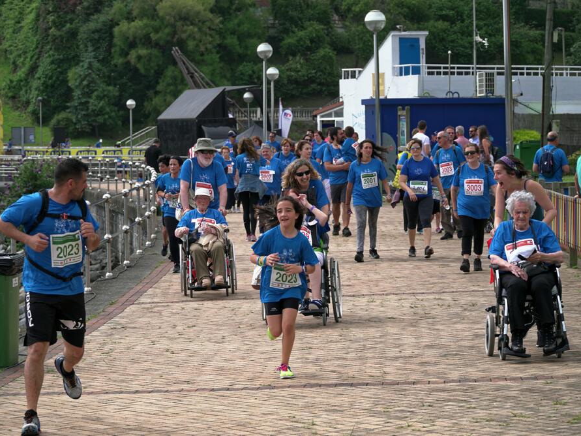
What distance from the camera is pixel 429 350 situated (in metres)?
9.56

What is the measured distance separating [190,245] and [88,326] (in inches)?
94.5

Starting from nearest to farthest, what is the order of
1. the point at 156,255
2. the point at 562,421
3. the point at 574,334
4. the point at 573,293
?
1. the point at 562,421
2. the point at 574,334
3. the point at 573,293
4. the point at 156,255

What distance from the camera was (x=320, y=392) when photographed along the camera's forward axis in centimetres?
785

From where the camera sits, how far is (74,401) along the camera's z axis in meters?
7.84

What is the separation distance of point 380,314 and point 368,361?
2.78m

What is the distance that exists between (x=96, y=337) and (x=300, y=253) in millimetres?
3036

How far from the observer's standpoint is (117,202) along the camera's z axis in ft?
77.4

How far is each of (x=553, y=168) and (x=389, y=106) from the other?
1855 cm

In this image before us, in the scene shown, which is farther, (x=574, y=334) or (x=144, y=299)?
(x=144, y=299)

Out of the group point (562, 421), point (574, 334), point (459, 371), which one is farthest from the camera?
point (574, 334)

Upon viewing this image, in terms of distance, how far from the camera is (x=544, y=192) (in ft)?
34.0

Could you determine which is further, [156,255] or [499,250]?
[156,255]

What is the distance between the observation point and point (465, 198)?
1469 cm

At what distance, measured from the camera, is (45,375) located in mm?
8939

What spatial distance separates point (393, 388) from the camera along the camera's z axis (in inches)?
312

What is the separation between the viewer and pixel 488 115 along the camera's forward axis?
126 ft

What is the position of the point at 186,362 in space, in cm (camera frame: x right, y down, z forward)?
(-90, 125, 934)

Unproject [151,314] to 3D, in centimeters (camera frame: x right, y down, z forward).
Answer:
(-159, 111, 1236)

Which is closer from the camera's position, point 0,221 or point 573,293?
point 0,221

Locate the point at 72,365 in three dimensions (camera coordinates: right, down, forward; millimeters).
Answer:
(-1515, 1027, 7509)

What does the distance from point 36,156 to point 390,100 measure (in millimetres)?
14637

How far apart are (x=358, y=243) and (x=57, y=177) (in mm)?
9843
